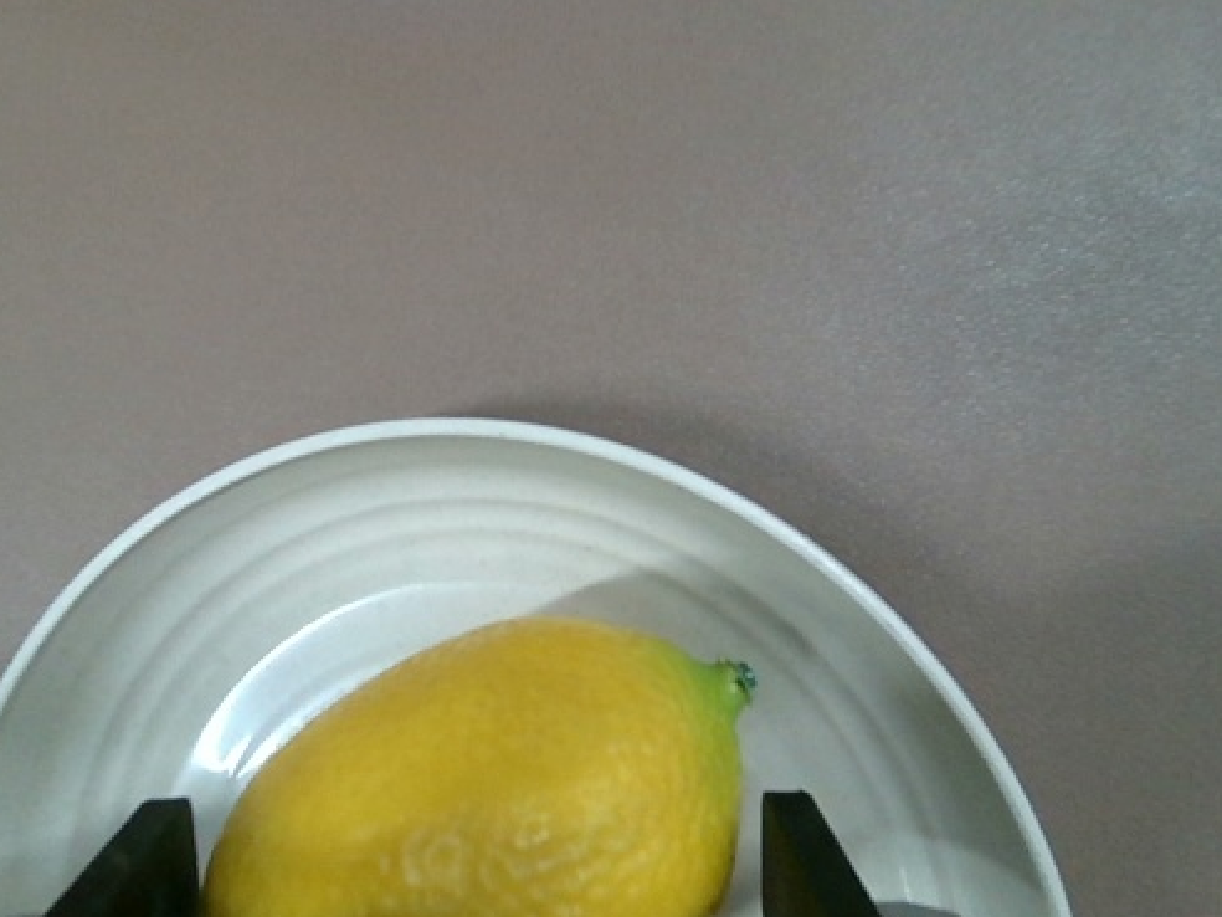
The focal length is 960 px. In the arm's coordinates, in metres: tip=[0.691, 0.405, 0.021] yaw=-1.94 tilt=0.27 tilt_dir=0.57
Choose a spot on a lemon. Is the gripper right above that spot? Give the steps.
Lemon: pixel (480, 863)
Where the gripper would land: (481, 808)
Gap right in the picture ≈ 0.011 m
Gap up in the picture ≈ 0.005 m, ignoring height (the point only appears below the landing spot because of the viewpoint)
Picture right, in the arm's axes = (cos(yaw), sin(yaw)) = (cos(-1.94), sin(-1.94)) = (-0.361, -0.933)
Picture up, in the arm's axes = (-sin(yaw), cos(yaw)) = (0.933, -0.361)
Move = gap right × picture right + gap up × picture up = 0.011 × (-0.361, -0.933) + 0.005 × (0.933, -0.361) = (0.001, -0.012) m
New position = tip + move = (0.691, 0.405) + (0.001, -0.012) = (0.692, 0.393) m
Length of the move = √(0.001² + (-0.012)²) = 0.012 m
Lined up (within 0.02 m)? 0.012 < 0.02, so yes
